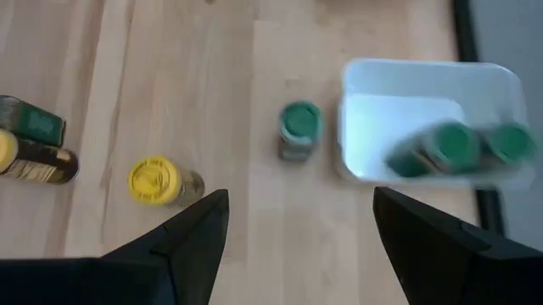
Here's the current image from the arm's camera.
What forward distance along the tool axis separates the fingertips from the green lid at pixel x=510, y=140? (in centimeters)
The green lid at pixel x=510, y=140 is 15.5 cm ahead.

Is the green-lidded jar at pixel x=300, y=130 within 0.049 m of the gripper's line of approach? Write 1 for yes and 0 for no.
1

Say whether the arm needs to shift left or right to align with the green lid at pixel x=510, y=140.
I'd say right.

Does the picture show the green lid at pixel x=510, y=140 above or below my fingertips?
The green lid at pixel x=510, y=140 appears above the fingertips in the picture.

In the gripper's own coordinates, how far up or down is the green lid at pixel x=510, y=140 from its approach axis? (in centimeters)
It's 2.4 cm down in the gripper's frame.

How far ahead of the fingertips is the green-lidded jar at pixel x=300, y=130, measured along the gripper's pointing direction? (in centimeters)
16.5 cm from the fingertips.

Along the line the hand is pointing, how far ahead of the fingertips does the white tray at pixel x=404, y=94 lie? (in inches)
Approx. 11.4 in.

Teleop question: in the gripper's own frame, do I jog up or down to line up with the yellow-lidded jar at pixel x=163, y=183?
Shift down.

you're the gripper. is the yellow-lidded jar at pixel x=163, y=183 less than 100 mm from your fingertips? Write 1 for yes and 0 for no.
0

